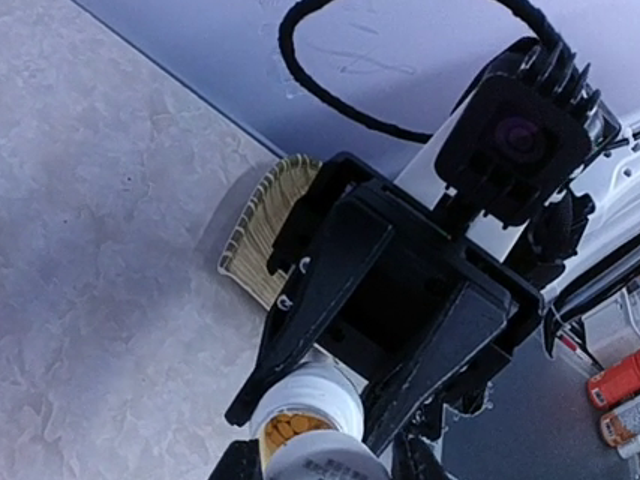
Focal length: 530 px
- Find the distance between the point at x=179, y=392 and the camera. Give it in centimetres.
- The point at x=179, y=392 sits about 34.0 centimetres away.
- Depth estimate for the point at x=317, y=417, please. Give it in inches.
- 4.6 inches or so.
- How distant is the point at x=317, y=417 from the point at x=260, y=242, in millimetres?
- Looks like 328 millimetres.
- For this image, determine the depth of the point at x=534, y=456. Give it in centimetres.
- Approximately 53.1 centimetres.
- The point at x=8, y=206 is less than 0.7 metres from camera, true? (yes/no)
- Yes
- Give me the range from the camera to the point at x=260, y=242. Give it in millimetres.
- Approximately 440 millimetres.
